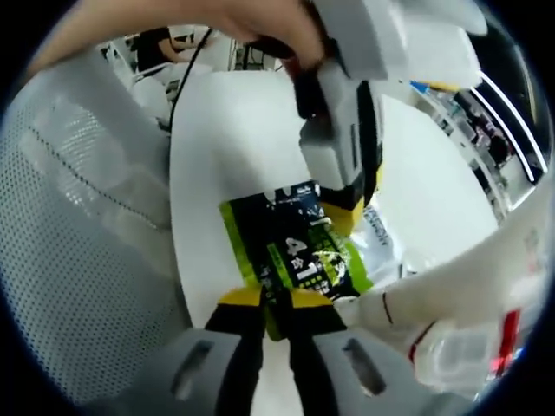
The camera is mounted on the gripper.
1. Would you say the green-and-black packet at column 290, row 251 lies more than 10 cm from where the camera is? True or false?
True.
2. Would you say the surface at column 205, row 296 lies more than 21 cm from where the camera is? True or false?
False.
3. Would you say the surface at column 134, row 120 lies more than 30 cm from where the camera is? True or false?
False.
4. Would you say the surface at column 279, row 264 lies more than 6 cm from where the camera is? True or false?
True.
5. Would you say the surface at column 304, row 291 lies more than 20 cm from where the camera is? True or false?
False.
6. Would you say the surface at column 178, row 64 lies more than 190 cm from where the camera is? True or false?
False.
